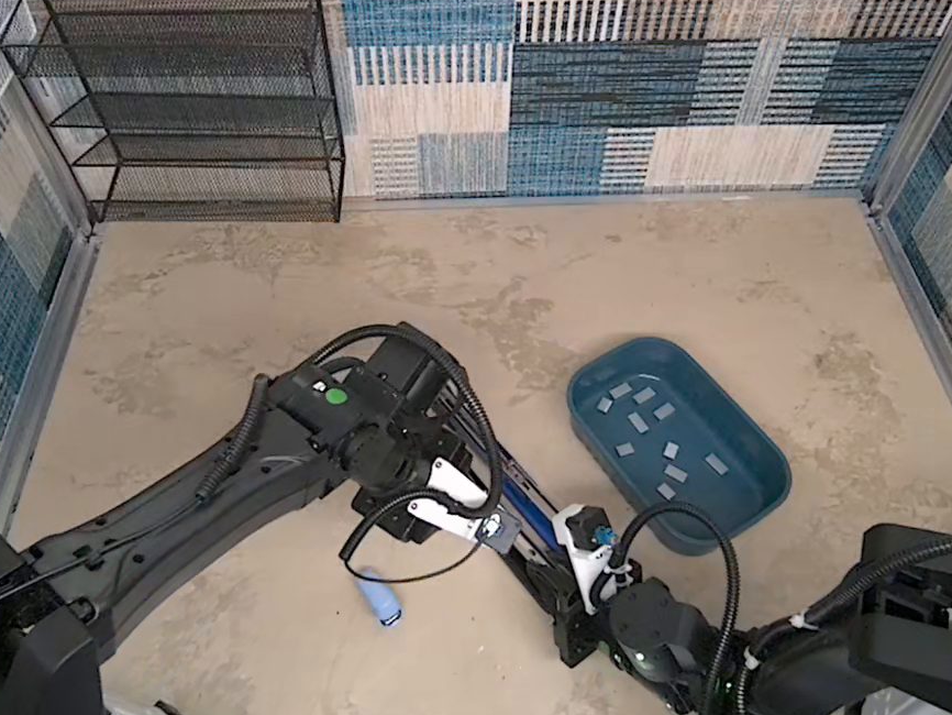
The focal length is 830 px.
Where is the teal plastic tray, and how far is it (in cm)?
(668, 429), 99.3 cm
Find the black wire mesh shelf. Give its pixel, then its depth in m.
(173, 97), 1.123 m
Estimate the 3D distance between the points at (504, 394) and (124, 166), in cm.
62.7
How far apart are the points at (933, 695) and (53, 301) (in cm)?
112.5
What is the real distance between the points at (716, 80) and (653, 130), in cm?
10.8
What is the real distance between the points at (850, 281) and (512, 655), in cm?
68.3
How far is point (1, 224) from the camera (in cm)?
106.5
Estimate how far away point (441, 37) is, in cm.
107.3
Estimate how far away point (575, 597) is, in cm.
76.7
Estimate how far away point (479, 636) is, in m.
0.854
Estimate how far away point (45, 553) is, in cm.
45.1
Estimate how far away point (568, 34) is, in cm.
107.2
